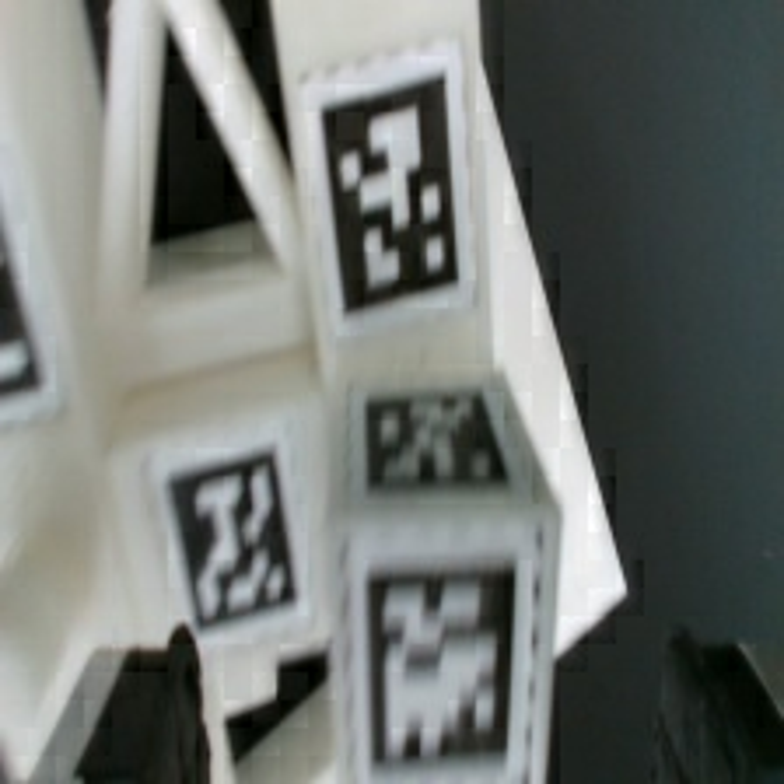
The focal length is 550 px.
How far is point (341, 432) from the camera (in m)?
0.087
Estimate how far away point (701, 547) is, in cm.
23.1
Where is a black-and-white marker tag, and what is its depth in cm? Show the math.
Position in the image: (386, 134)
Edge pixels: (321, 197), (467, 182)
Apparent size = √((467 - 321)² + (197 - 182)²) = 147 px
True size ≈ 2.4 cm
Distance from the camera = focal length × true size / apparent size = 550 × 2.4 / 147 = 9.0 cm
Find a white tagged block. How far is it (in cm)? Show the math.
Position in the image: (446, 565)
Edge pixels: (337, 581), (554, 581)
Apparent size = 554 - 337 = 217 px
True size ≈ 2.9 cm
Distance from the camera = focal length × true size / apparent size = 550 × 2.9 / 217 = 7.4 cm
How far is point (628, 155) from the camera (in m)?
0.192
